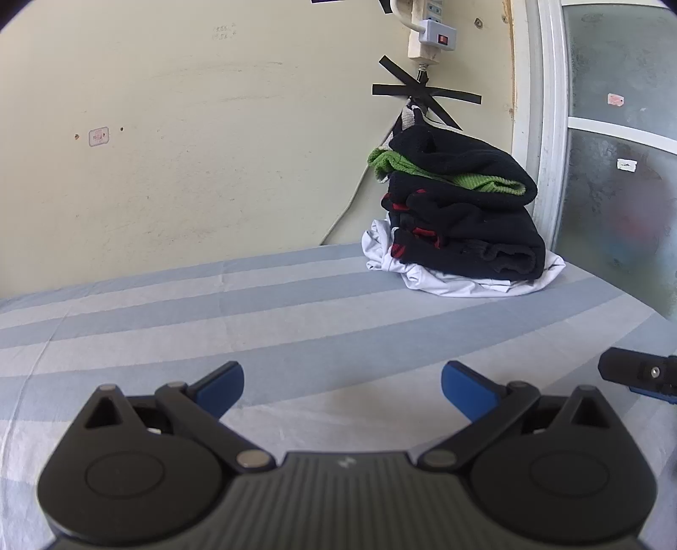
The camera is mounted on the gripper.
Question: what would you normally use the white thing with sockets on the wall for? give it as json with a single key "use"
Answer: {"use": "plugging in electrical devices"}

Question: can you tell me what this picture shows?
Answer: a gripper with blue-padded fingers faces a bed with a grey and white striped sheet, with a pile of folded clothes by a cream wall.

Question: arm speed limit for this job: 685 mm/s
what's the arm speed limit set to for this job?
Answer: 685 mm/s

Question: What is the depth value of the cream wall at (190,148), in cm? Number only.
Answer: 36.9

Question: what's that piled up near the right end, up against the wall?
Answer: a stack of folded clothes

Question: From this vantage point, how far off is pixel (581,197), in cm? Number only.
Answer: 48.0

